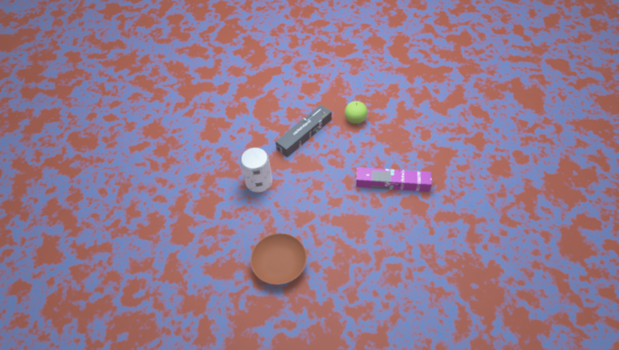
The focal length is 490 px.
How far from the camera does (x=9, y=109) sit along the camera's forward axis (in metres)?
1.566

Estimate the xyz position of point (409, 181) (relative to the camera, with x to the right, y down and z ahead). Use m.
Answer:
(0.263, 0.018, 1.305)

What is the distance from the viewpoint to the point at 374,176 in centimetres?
132.0

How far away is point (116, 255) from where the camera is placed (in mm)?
1250

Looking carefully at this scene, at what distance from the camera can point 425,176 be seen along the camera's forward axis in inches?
51.68

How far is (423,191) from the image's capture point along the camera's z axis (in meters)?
1.328

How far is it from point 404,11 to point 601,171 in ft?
2.814

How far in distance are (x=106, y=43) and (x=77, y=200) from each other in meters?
0.660

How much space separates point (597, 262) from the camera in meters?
1.192

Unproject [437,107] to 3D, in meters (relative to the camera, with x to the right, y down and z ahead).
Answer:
(0.390, -0.205, 1.504)

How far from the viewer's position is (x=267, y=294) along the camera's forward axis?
117.5cm

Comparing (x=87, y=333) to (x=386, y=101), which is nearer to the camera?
(x=87, y=333)

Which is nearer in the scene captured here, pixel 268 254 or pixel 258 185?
pixel 268 254

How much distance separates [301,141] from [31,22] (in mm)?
1176

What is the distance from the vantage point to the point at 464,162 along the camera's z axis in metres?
1.381

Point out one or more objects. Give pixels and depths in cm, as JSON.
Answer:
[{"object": "box", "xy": [393, 179], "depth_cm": 131.1}, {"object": "can", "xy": [256, 169], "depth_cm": 125.9}, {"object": "bowl", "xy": [278, 258], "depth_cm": 122.5}]

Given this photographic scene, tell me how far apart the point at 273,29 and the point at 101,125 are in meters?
0.670

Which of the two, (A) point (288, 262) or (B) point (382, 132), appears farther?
(B) point (382, 132)
